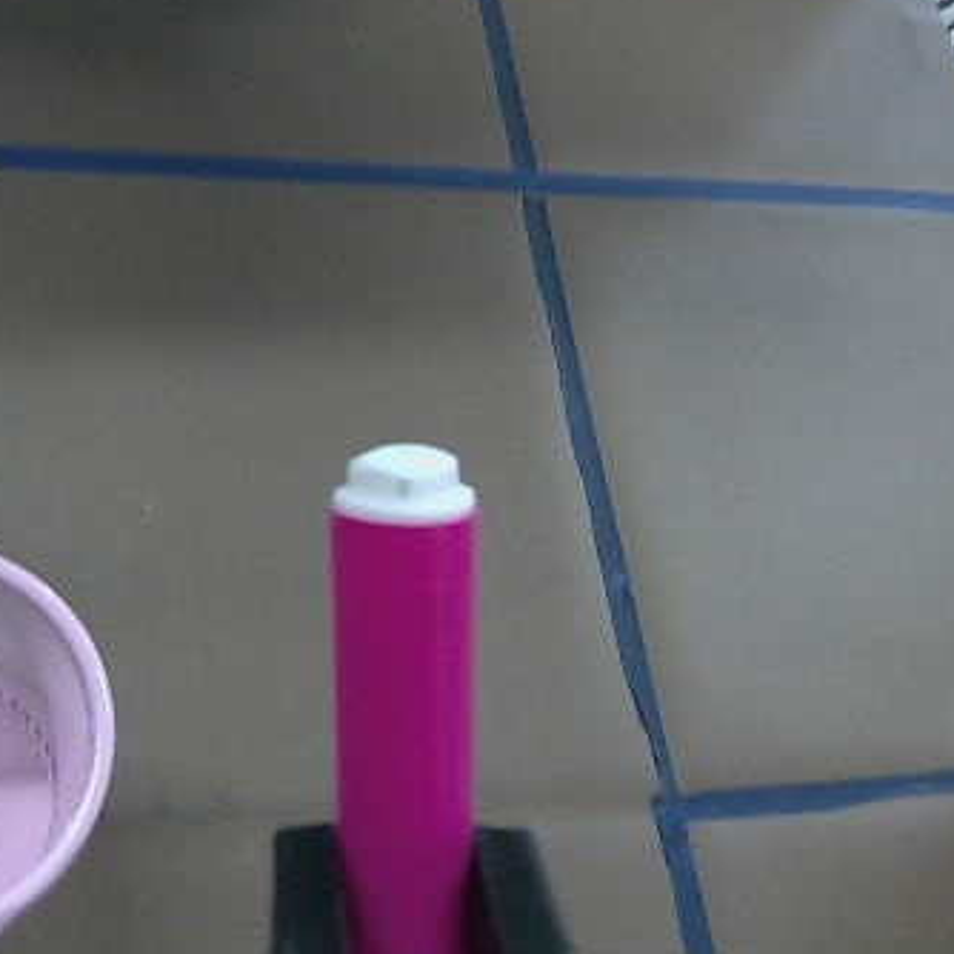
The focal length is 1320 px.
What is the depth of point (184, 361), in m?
0.46
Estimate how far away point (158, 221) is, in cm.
48.4
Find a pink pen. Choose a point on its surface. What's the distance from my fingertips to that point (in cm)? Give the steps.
Where the fingertips would meet: at (405, 925), depth ~ 16.0 cm
Pink pen: at (404, 515), depth ~ 13.7 cm
Ahead = object depth - fingertip depth = 13.7 - 16.0 = -2.3 cm
Right of the fingertips ~ -0.2 cm
Down from the fingertips ~ -5.1 cm
Distance = sqrt(ahead**2 + right**2 + down**2) = sqrt((-2.3)**2 + (-0.2)**2 + (-5.1)**2) = 5.6 cm
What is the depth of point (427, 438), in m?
0.47
